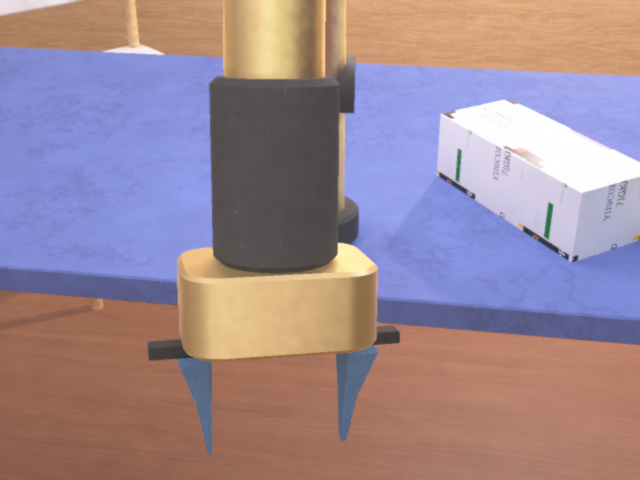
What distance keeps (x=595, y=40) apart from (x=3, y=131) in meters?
2.648

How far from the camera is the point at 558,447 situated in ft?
5.587

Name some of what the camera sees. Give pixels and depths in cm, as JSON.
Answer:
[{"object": "box", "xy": [542, 177], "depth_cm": 91.2}]

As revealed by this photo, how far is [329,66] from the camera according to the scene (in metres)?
0.834

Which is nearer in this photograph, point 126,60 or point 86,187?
point 86,187

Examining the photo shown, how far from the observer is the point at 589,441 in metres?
1.717

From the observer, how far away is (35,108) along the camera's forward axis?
1285 millimetres

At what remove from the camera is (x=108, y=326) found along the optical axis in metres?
2.056

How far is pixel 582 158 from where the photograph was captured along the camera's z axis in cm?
93.4

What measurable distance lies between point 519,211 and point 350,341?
0.610m

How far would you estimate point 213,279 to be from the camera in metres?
0.369

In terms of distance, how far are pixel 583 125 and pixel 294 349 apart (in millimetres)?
937

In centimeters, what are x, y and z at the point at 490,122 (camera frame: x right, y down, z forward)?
(19.2, -13.3, 102.1)

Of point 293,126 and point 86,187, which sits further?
point 86,187

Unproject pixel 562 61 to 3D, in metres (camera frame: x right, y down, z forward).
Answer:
(0.911, -0.671, 3.398)

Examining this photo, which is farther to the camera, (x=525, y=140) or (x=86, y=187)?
(x=86, y=187)

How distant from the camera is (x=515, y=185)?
37.56 inches

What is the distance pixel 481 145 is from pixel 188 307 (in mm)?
669
